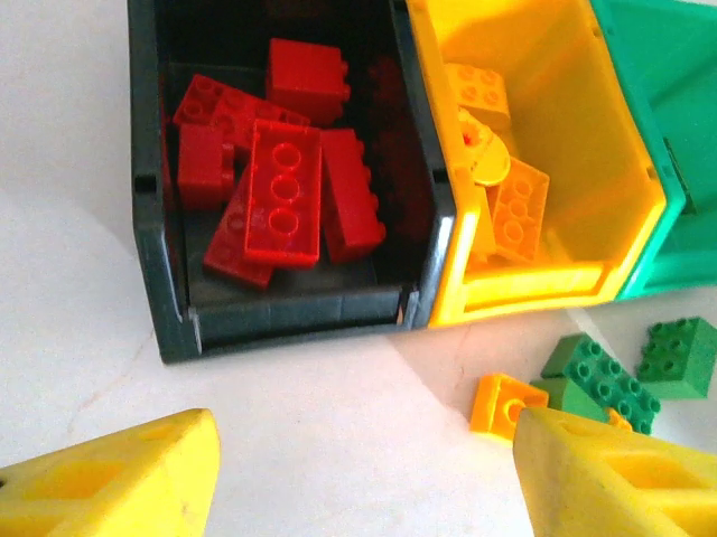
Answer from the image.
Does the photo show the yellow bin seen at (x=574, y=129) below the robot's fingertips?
No.
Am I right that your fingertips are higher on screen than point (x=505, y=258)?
No.
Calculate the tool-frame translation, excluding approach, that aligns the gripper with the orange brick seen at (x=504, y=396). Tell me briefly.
It's 7.4cm right and 8.8cm down in the gripper's frame.
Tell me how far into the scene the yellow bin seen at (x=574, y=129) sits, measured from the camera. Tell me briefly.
Depth: 25.7cm.
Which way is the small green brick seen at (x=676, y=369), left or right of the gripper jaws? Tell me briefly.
Right, I think.
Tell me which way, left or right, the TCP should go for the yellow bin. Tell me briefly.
Right.
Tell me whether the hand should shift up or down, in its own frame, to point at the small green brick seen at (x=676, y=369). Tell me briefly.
The gripper should go down.
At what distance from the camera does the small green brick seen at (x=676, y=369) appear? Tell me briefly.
It's about 25.8cm away.
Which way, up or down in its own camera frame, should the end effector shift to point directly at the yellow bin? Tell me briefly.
Head up to aim at the yellow bin.
